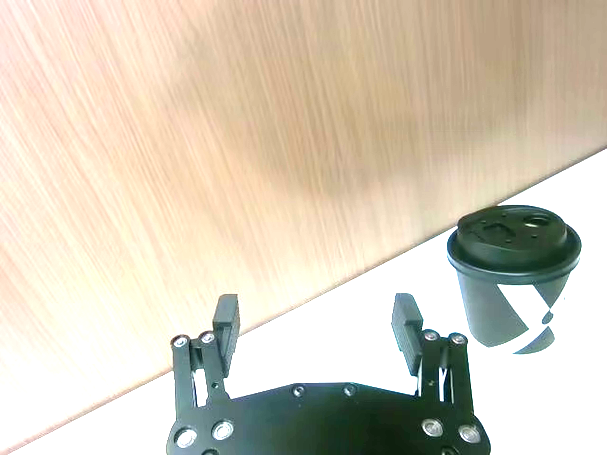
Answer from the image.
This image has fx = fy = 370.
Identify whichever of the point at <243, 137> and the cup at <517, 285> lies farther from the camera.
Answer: the point at <243, 137>
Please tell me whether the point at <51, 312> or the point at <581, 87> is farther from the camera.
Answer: the point at <581, 87>
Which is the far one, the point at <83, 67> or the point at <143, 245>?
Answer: the point at <143, 245>
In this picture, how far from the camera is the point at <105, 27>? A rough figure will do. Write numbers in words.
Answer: twenty-nine centimetres
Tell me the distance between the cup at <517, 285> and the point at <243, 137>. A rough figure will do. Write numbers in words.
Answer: twenty-six centimetres
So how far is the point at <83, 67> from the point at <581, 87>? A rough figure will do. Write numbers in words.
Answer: sixty-three centimetres
